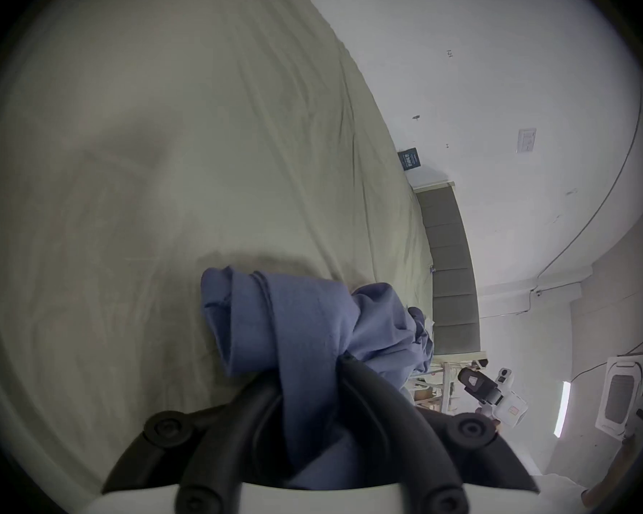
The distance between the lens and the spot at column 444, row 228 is 118 centimetres.
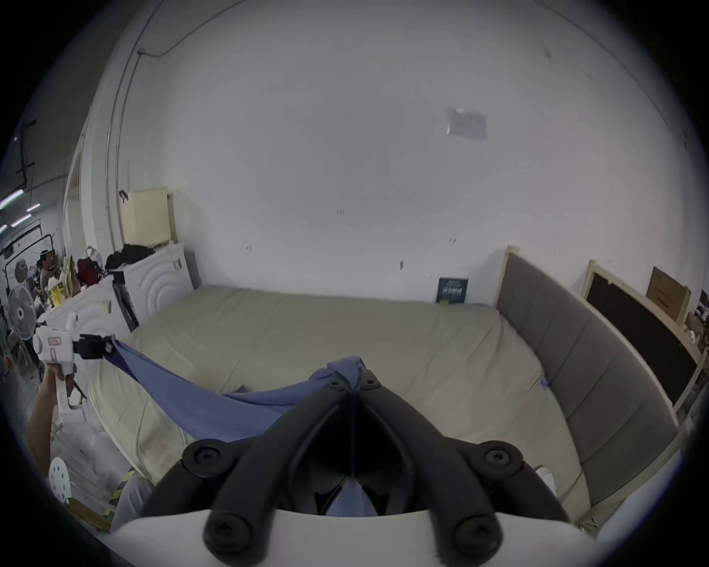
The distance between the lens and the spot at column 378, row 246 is 115 centimetres.
